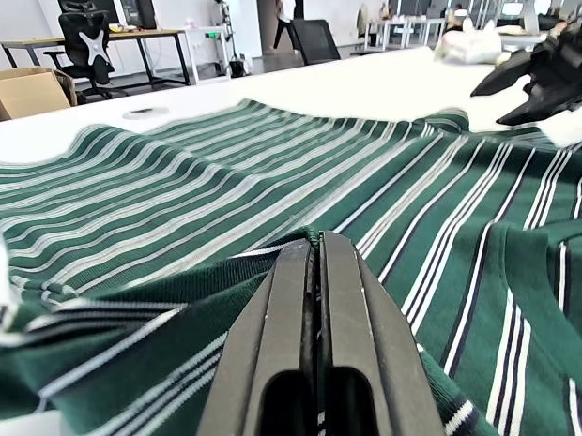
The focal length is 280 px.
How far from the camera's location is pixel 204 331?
0.080 m

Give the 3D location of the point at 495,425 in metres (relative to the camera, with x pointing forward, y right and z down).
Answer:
(0.094, 0.072, 0.073)

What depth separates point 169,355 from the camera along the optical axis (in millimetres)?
76

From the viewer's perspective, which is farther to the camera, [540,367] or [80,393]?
[540,367]

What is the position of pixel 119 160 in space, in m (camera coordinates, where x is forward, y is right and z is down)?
(0.317, -0.185, -0.062)

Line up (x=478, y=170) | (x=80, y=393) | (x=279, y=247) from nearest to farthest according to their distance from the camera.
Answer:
1. (x=80, y=393)
2. (x=279, y=247)
3. (x=478, y=170)

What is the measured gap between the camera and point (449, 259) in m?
0.162

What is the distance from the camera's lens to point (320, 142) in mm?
360

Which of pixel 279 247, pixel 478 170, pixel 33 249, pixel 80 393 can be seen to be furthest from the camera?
pixel 478 170

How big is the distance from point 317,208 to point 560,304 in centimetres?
14.9

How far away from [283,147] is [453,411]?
0.320m

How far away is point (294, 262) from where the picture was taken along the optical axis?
0.242 ft

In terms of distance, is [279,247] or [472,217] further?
[472,217]

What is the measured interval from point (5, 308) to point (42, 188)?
0.206 m

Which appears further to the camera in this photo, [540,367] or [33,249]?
[33,249]

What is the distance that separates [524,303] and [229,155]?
0.292 m

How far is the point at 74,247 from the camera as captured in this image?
0.627 ft

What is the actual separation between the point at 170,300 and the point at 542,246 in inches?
7.23

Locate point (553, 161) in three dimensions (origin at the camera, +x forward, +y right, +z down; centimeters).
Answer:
(23.5, 22.2, -4.8)

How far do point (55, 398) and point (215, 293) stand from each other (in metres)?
0.044

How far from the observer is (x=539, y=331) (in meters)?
0.122

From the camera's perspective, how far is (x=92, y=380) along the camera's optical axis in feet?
0.230

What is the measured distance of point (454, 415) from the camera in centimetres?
6.0
